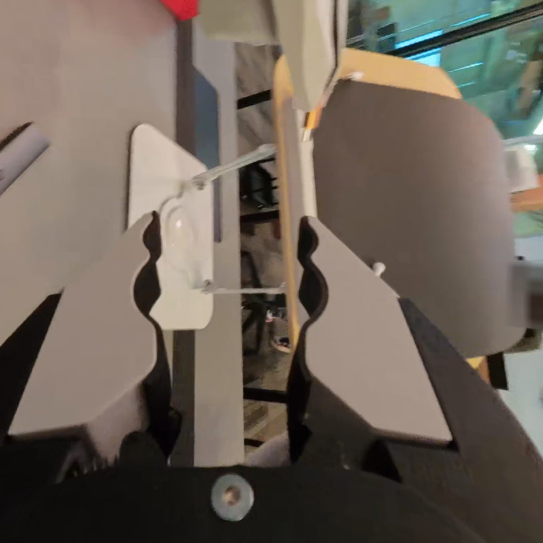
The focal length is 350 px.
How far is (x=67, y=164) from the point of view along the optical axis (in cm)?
27.8

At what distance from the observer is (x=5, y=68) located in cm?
23.1

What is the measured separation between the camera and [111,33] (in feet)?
1.102

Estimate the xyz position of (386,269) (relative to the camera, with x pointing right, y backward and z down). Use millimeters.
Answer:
(107, -363, -4)

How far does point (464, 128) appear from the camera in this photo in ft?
1.422

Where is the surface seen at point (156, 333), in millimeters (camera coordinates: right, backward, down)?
(-27, -78, 14)

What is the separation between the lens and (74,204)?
28.1 cm

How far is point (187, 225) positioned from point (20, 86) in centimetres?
21.8

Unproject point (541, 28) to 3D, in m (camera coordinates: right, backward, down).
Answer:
(2.874, -4.117, -2.669)

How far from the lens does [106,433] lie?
6.2cm

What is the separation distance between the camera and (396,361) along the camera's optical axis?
7.9cm

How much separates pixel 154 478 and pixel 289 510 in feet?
0.064

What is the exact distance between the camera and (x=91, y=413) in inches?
2.41

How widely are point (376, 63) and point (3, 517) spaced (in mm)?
439

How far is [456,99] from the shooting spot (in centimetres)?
42.4
